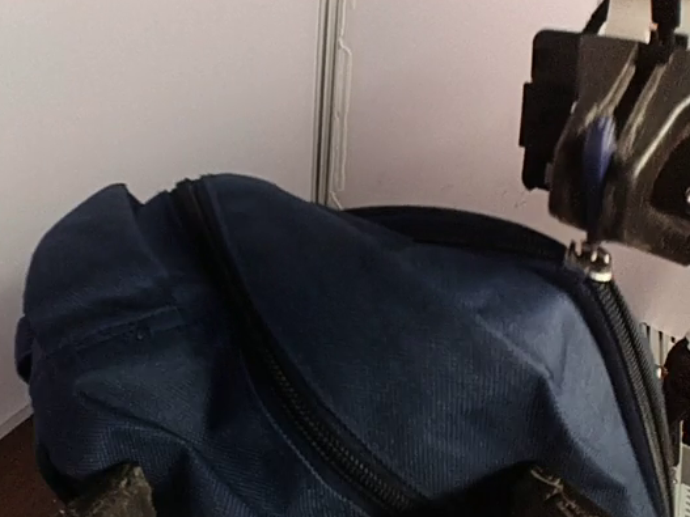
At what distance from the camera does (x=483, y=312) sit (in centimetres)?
9.2

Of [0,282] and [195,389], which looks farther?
[0,282]

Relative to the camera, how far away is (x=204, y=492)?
8.3cm

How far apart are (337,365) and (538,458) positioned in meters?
0.051

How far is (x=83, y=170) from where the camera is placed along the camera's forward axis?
47.2 cm

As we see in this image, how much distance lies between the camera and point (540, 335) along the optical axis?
0.090 m

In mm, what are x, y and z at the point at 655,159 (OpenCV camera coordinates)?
(61, -20, 71)

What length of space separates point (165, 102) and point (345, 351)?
22.27 inches

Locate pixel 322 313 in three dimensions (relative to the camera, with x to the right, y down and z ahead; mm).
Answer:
(-5, 12, 98)

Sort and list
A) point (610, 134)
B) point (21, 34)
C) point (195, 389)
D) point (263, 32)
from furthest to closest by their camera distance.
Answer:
point (263, 32) > point (21, 34) > point (195, 389) > point (610, 134)

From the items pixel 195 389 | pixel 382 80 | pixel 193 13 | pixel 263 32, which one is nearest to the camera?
pixel 195 389

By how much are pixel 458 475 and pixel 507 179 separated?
2.414ft

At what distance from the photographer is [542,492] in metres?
0.079

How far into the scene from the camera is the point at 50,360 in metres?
0.089

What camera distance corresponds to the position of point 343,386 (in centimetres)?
9.1

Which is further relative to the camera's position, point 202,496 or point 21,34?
point 21,34

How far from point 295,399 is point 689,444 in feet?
2.328

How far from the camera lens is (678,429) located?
0.505 m

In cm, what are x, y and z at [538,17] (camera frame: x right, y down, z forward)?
(30.9, -38.1, 58.3)

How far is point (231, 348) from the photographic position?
0.328 feet

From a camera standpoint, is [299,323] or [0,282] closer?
[299,323]

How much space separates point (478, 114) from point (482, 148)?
6.2 centimetres

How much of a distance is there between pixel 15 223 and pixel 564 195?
538mm
